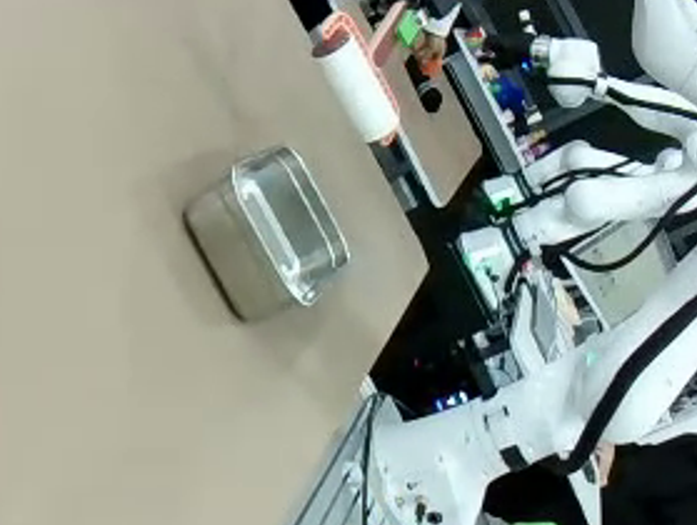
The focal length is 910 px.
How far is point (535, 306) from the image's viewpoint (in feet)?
8.842

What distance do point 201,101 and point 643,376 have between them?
620mm

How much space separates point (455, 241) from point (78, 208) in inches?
67.55

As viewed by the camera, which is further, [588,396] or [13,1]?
[588,396]

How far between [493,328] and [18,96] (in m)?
1.857

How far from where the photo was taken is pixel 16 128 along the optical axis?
0.549 m

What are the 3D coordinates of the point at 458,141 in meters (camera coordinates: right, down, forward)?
(0.346, -0.377, 2.804)

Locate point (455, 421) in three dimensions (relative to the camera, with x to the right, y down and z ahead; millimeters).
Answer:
(146, 211, 1200)

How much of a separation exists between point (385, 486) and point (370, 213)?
360mm

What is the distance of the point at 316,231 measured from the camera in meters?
0.850

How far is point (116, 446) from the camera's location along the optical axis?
50.2 centimetres

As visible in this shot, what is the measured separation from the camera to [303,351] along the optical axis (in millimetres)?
797

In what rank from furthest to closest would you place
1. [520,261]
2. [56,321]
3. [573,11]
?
[573,11]
[520,261]
[56,321]

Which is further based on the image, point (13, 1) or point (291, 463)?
point (291, 463)

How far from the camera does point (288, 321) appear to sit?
80.1 cm

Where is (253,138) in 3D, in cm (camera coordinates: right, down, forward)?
(-9.6, -12.7, 92.4)

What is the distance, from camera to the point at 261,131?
94.4cm

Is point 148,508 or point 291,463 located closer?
point 148,508

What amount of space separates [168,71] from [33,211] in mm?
306

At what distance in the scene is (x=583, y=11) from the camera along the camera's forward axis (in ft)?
15.531

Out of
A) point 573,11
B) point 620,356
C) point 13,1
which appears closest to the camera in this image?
point 13,1

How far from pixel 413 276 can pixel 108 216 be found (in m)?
0.670

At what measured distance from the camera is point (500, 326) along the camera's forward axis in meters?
2.305
